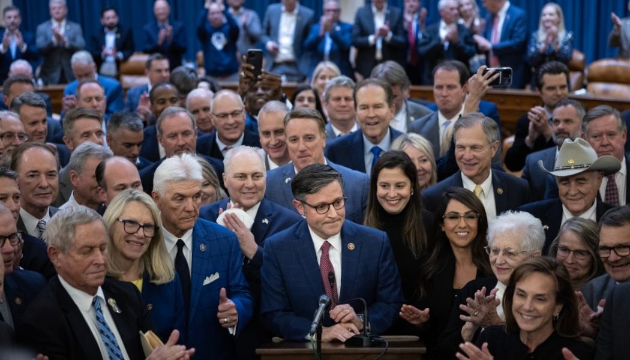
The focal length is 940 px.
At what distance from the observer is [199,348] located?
448cm

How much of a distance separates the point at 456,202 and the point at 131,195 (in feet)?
5.36

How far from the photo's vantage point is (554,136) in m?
6.46

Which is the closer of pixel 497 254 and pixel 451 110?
pixel 497 254

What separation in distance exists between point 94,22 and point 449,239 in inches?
476

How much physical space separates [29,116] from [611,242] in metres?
4.14

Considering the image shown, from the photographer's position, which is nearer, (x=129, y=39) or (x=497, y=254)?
(x=497, y=254)

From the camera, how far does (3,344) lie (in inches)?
140

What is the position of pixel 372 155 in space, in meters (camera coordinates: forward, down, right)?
(6.19, -0.16, 0.38)

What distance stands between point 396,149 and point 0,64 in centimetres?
747

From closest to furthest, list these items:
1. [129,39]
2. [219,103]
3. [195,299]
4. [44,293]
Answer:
[44,293]
[195,299]
[219,103]
[129,39]

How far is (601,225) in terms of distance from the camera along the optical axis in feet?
14.5

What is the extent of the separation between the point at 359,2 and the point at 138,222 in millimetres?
10635

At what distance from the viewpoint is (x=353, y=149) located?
6.18 metres

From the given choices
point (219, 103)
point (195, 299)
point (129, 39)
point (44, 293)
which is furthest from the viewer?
point (129, 39)

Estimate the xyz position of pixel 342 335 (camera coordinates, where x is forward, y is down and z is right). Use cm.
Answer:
(416, 68, 12)

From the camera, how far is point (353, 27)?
11.2 metres

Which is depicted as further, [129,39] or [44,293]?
[129,39]

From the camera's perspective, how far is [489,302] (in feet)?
13.9

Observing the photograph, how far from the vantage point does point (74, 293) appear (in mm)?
3844

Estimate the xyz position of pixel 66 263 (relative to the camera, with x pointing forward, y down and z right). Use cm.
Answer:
(383, 34, -101)

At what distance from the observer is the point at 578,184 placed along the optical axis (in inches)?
206

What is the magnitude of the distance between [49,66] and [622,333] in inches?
387
